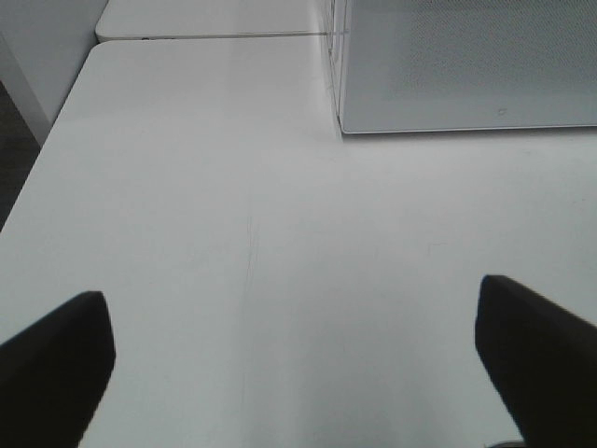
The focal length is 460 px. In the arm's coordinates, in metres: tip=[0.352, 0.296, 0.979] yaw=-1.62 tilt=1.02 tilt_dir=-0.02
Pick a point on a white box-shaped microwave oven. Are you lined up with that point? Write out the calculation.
White box-shaped microwave oven: at (420, 64)
Going straight down, the gripper lands: below the picture
Error right in the picture ≈ 0.118 m
Error up in the picture ≈ 0.338 m
Picture right, in the arm's axes = (cos(yaw), sin(yaw)) = (cos(-1.62), sin(-1.62)) = (-0.049, -0.999)
Picture up, in the arm's axes = (-sin(yaw), cos(yaw)) = (0.999, -0.049)
Move = error right × picture right + error up × picture up = 0.118 × (-0.049, -0.999) + 0.338 × (0.999, -0.049) = (0.332, -0.134) m
Goal = tip + move = (0.352, 0.296) + (0.332, -0.134) = (0.684, 0.162) m
Distance to move = √(0.332² + (-0.134)²) = 0.358 m
Lined up (within 0.02 m)? 0.358 ≥ 0.02, so no
